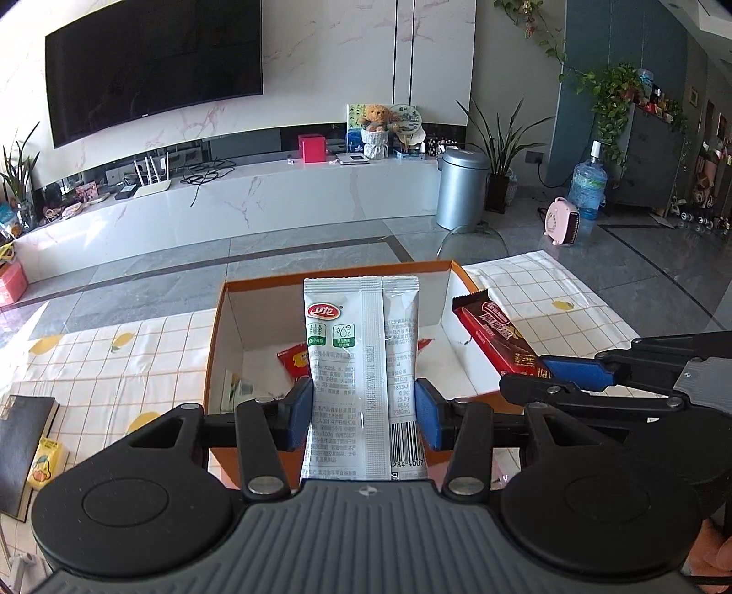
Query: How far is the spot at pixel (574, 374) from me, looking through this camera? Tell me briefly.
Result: Maybe 162 mm.
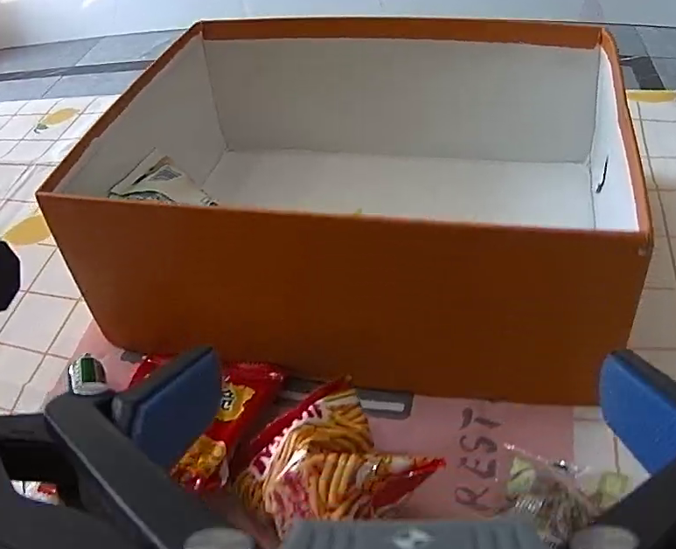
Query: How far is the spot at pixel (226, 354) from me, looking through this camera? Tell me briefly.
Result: Maybe 355 mm.
